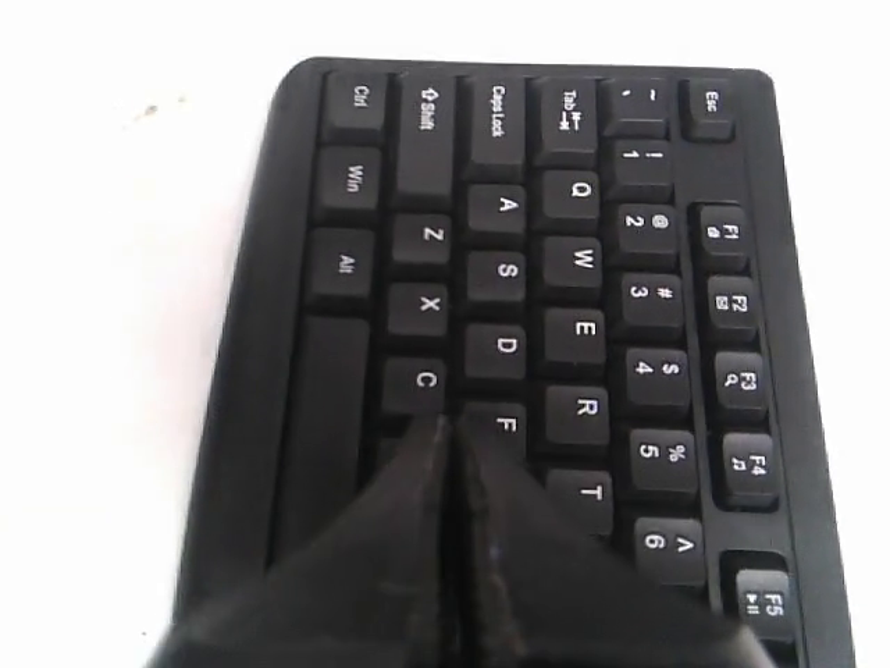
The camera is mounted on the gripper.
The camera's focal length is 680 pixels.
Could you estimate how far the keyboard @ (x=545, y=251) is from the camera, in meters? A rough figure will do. 0.17 m
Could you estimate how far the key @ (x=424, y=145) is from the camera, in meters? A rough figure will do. 0.18 m
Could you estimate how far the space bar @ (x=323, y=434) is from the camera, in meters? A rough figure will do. 0.16 m
